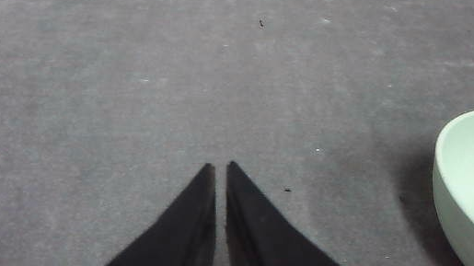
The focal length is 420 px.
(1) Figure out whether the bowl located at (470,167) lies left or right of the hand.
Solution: Hmm, right.
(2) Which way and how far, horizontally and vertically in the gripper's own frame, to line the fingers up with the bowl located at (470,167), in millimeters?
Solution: Shift 151 mm to the right and 71 mm down.
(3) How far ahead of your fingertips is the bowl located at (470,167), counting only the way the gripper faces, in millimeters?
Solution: 115 mm more.
